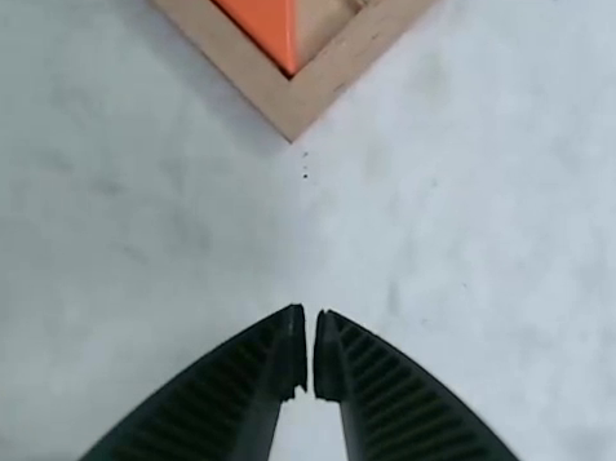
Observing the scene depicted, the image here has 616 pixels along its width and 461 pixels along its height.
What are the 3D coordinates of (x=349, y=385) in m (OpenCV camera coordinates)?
(0.007, 0.028, 0.105)

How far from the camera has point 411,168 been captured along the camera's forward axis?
14.5 cm

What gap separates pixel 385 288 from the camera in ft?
0.488

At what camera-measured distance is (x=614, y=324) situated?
150 millimetres

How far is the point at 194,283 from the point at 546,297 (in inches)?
3.52

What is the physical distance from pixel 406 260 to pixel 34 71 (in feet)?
0.336

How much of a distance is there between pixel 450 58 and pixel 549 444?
103mm

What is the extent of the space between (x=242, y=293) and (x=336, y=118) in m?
0.050

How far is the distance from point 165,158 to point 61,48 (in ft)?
0.118

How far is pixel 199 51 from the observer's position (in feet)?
0.467

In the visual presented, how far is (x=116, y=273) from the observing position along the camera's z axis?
148 millimetres

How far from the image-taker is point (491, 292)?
149 millimetres

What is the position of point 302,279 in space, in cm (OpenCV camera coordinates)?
(-0.1, 1.2, 14.9)

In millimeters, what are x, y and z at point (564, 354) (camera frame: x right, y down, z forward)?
(66, 32, 151)

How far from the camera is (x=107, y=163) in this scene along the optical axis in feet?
0.477

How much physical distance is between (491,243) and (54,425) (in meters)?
0.121

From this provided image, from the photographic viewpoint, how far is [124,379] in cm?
15.2

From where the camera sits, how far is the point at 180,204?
0.146 meters
